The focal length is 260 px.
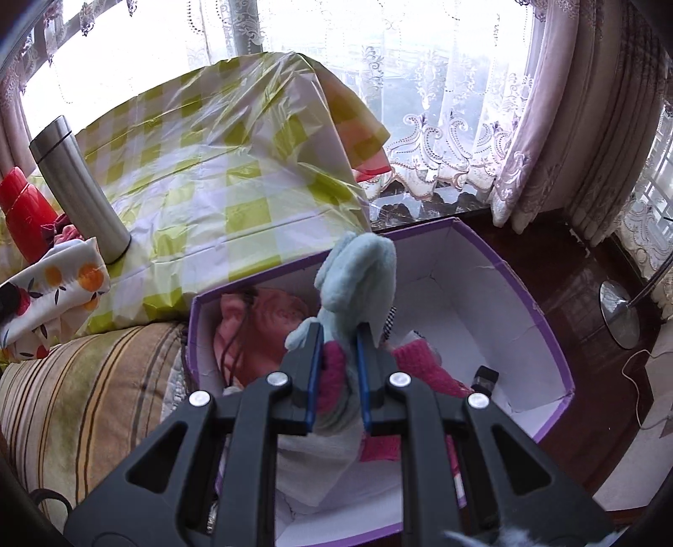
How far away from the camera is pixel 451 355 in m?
0.309

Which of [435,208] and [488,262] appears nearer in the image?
[488,262]

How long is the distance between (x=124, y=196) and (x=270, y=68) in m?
0.390

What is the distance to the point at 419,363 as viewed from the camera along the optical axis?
236mm

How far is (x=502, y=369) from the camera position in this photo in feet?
0.876

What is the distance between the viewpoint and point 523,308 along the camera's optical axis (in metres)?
0.231

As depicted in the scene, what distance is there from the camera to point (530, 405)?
213 millimetres

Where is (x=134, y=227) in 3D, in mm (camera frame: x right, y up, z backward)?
(-338, 60, -325)

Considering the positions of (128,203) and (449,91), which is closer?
(128,203)

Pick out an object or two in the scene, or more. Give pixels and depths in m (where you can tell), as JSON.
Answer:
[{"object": "open purple box", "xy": [505, 295], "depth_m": 0.254}, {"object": "red flask", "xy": [21, 211]}, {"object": "striped cushion", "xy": [84, 400]}]

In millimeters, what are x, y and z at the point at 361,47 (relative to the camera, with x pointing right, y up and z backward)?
(65, 670, -594)

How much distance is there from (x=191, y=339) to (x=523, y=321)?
343 mm

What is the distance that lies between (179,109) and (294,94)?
40.7cm

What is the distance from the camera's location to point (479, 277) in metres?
0.287

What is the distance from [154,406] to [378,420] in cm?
18.3

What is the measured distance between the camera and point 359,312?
129mm

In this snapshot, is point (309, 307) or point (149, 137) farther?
point (149, 137)

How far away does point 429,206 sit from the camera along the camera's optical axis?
113.5 centimetres
